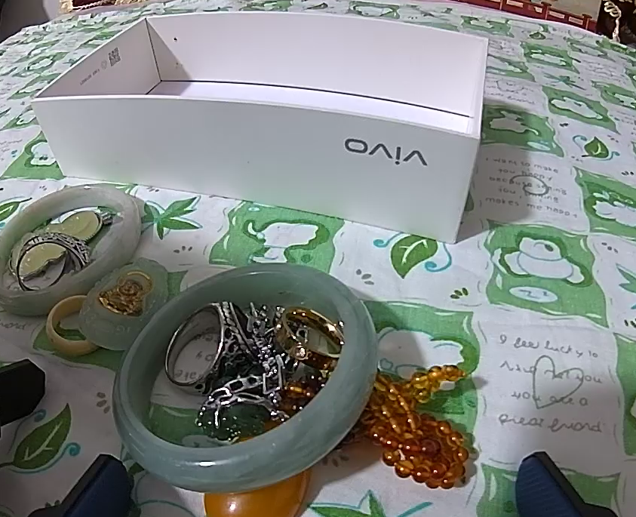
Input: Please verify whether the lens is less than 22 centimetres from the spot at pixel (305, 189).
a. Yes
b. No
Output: a. Yes
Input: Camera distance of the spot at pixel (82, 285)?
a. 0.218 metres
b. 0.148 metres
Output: b. 0.148 metres
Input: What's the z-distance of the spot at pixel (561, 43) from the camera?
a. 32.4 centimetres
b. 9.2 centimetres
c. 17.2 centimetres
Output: a. 32.4 centimetres
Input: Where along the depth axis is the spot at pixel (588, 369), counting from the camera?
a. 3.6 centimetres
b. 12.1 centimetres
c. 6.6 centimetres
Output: b. 12.1 centimetres
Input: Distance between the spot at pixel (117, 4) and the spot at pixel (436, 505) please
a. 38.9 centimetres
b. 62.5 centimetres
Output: b. 62.5 centimetres
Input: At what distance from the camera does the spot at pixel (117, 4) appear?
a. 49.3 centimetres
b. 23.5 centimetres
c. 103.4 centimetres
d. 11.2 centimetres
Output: a. 49.3 centimetres
